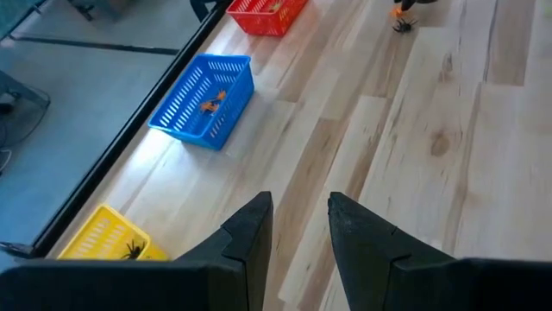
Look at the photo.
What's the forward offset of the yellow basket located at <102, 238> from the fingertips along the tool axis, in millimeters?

212mm

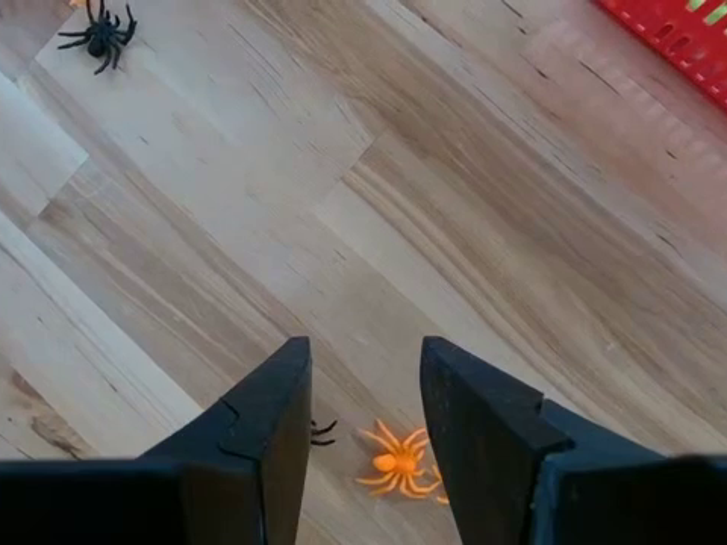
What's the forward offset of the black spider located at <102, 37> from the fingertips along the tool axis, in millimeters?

136mm

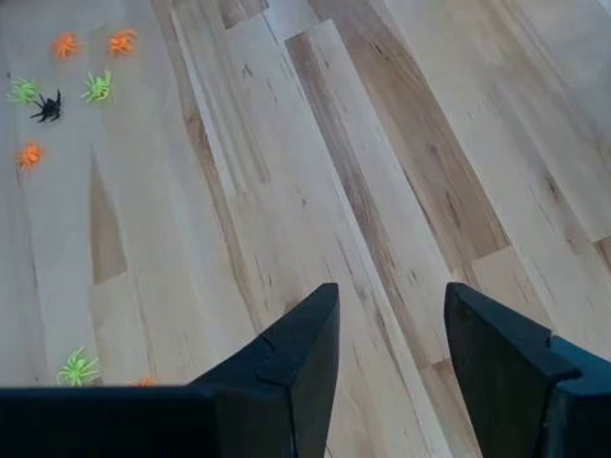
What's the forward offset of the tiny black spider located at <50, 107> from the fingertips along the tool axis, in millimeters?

303mm

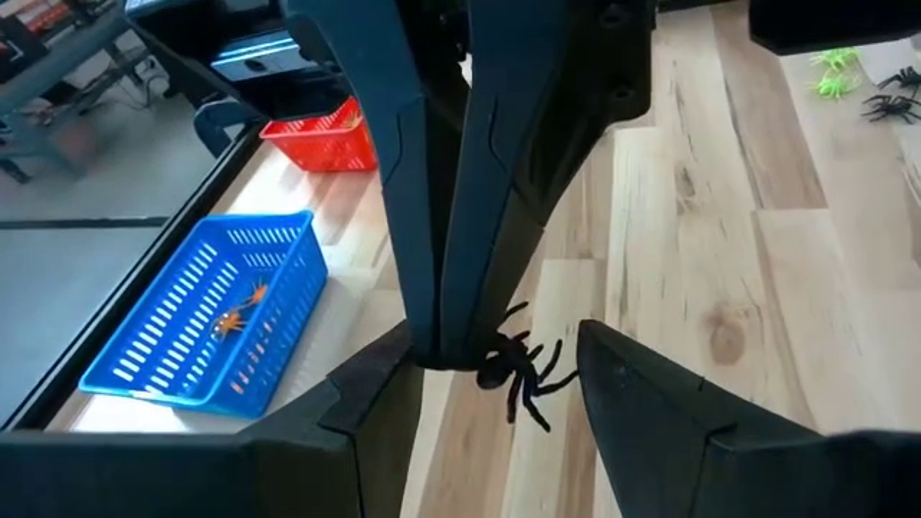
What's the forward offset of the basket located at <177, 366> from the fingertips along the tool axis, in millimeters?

200mm

